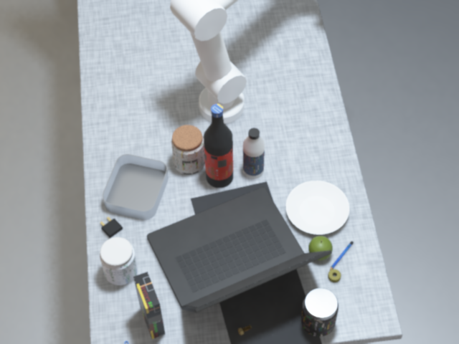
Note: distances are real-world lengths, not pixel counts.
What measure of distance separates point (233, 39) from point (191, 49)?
134mm

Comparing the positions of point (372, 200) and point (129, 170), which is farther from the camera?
point (372, 200)

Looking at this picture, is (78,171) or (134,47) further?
(78,171)

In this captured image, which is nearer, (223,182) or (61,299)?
(223,182)

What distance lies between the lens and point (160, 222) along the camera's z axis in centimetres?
234.1

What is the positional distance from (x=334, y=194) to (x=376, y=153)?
3.549 ft

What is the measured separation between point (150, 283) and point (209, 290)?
21.4 centimetres

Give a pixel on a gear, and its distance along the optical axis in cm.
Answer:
(334, 278), 222.4 cm

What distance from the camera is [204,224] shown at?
7.612ft

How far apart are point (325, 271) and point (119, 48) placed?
0.969m

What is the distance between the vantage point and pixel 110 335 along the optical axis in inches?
85.07

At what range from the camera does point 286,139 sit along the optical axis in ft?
8.172

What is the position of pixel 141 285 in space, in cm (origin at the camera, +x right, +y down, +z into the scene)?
(-20.4, 26.4, 204.6)

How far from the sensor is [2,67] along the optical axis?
144.59 inches

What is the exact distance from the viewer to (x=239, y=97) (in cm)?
253.5

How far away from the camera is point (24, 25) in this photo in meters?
3.808

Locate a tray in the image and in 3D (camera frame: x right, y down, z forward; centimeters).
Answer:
[135, 186], at (-25.6, 4.0, 240.3)

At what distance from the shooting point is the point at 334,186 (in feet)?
7.776

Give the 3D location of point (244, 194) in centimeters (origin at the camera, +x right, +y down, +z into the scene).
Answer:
(4.2, 6.1, 237.2)
